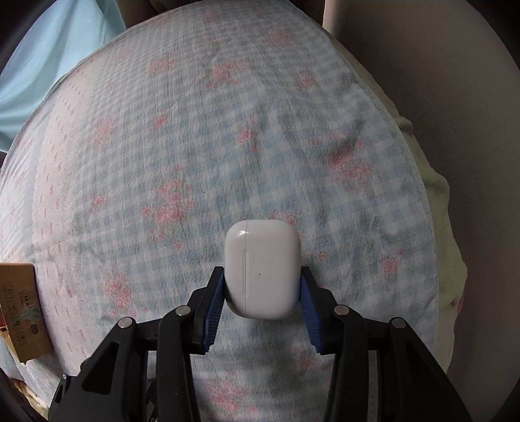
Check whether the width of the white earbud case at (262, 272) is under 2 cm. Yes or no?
no

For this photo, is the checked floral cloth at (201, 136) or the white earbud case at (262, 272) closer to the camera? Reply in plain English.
The white earbud case is closer.

